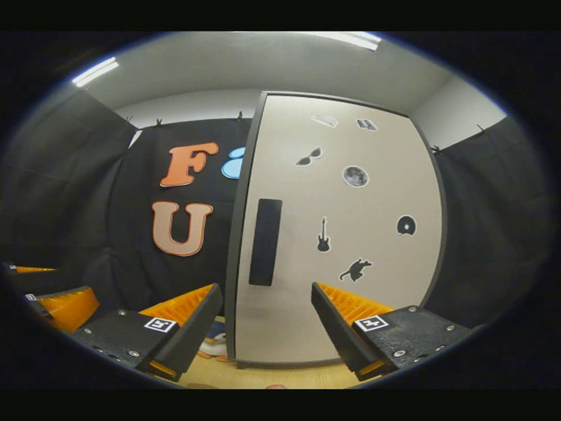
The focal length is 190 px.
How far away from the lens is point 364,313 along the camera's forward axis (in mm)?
88

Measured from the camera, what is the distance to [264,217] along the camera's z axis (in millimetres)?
268

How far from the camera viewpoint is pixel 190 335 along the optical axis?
0.224 feet

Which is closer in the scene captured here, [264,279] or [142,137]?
[264,279]

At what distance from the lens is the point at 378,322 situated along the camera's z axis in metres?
0.067

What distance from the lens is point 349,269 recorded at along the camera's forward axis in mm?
256

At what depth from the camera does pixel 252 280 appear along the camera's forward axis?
9.65 inches

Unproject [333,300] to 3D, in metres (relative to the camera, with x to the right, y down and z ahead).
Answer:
(0.040, 0.073, 0.116)

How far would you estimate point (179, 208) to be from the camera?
0.643 m

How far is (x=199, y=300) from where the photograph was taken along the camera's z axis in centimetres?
10.8

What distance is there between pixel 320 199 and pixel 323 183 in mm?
30

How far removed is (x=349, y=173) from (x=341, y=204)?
6.4cm

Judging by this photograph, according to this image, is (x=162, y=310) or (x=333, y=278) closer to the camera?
(x=162, y=310)

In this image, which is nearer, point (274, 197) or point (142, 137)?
point (274, 197)

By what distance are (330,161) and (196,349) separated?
0.324 metres

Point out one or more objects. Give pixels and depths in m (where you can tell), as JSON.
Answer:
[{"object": "door", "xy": [339, 234], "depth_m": 0.271}, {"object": "handle", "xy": [264, 242], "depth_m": 0.259}, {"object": "penguin", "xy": [214, 344]}]

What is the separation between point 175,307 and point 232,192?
0.620m

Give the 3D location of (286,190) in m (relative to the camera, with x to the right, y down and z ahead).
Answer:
(0.009, -0.034, 0.286)
